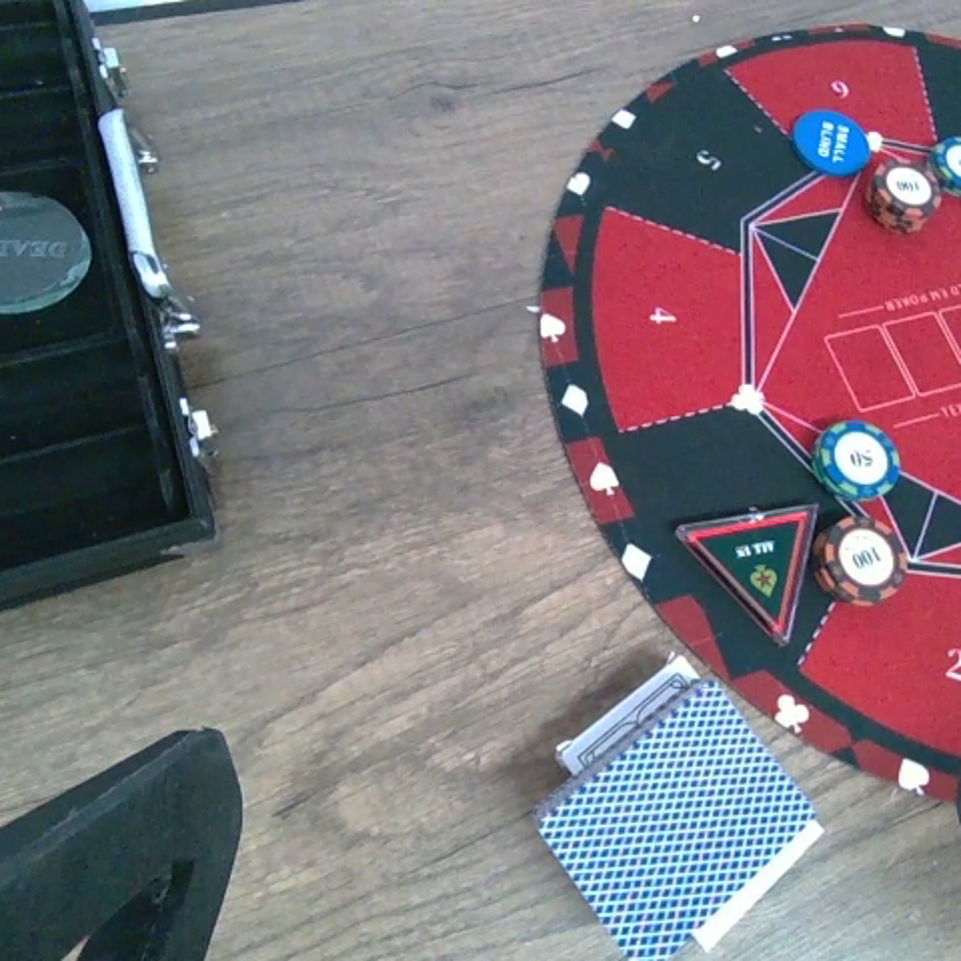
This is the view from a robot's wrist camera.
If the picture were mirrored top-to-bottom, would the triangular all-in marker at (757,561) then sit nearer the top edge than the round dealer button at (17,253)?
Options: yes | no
yes
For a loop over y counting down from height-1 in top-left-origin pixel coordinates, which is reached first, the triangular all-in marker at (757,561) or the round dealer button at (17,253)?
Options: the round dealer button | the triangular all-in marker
the triangular all-in marker
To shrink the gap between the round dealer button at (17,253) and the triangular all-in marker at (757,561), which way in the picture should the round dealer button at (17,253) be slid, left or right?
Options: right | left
right
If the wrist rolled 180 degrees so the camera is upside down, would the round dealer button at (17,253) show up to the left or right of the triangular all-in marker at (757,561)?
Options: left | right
right
